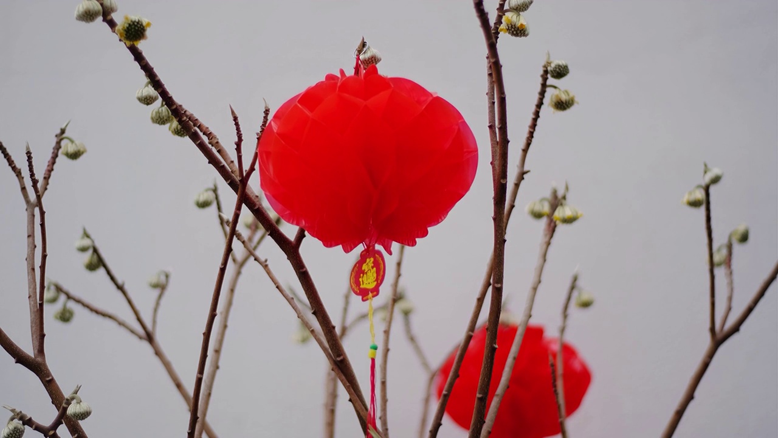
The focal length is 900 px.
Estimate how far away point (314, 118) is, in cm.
59.2
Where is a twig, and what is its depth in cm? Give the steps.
Pixel: (217, 289)
Edges: (189, 437), (240, 144)
Size in pixels = √((240 - 189)² + (437 - 144)²) = 297 px
Real size ≈ 19.5 cm
Depth = focal length × real size / size in pixels = 900 × 19.5 / 297 = 59.1 cm
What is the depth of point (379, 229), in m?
0.621
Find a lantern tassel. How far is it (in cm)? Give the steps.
Pixel: (372, 369)
Edges: (372, 294), (372, 435)
Size in pixels = 435 - 294 = 141 px
Real size ≈ 9.7 cm
Depth = focal length × real size / size in pixels = 900 × 9.7 / 141 = 61.9 cm
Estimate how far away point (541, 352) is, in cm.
80.2
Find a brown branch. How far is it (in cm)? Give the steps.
Pixel: (524, 322)
Edges: (487, 437), (555, 188)
Size in pixels = √((555 - 487)² + (437 - 188)²) = 258 px
Real size ≈ 20.0 cm
Depth = focal length × real size / size in pixels = 900 × 20.0 / 258 = 69.8 cm
